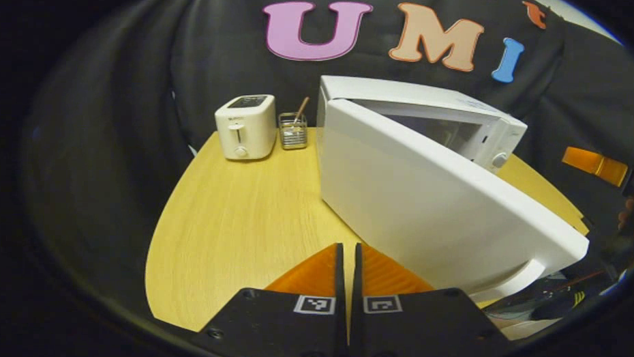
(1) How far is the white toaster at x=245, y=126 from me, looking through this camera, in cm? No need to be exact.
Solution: roughly 46 centimeters
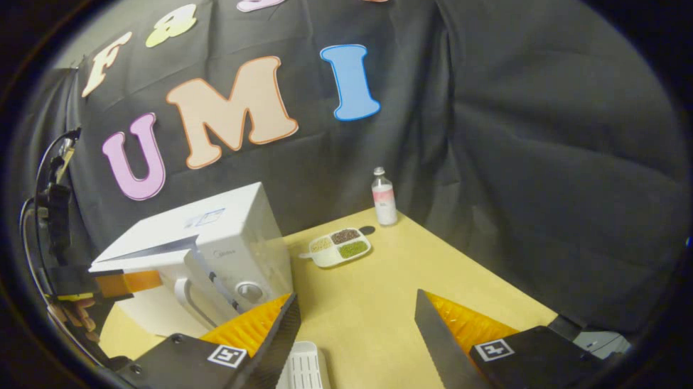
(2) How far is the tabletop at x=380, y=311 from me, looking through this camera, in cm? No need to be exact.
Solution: roughly 38 centimeters
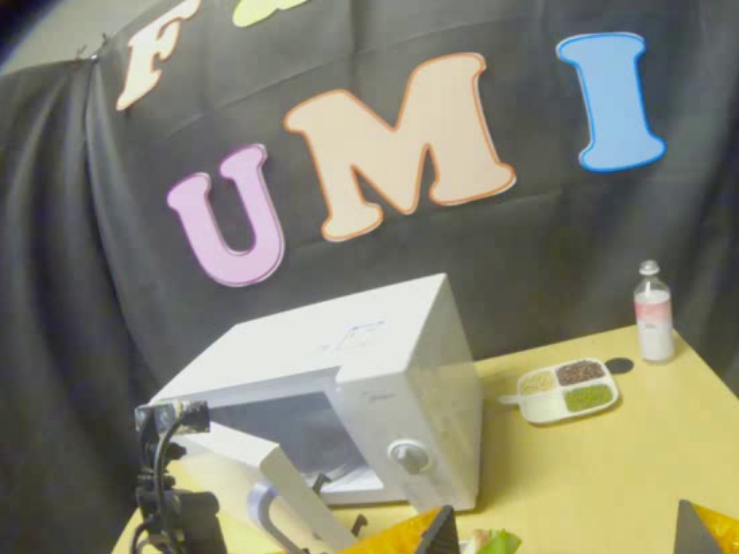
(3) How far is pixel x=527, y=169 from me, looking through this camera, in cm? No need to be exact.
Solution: roughly 73 centimeters
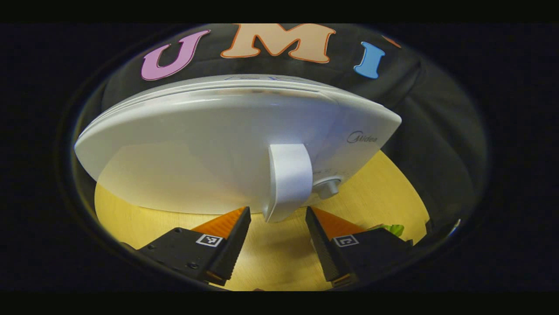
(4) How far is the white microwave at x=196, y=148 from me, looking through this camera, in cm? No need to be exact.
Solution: roughly 9 centimeters
